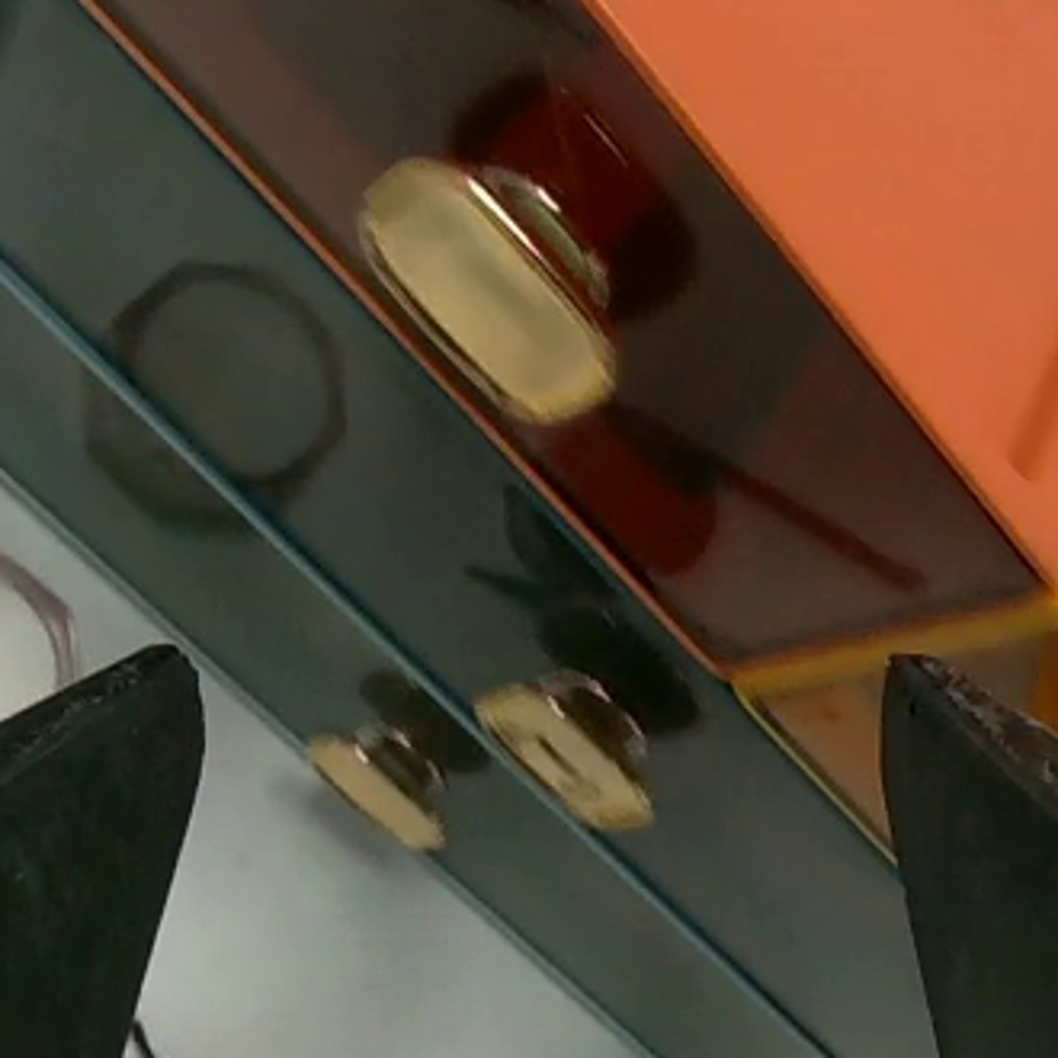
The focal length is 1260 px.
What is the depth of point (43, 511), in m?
0.318
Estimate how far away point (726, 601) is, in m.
0.210
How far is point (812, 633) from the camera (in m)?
0.205
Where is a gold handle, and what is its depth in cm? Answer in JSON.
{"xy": [572, 735], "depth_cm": 24.3}
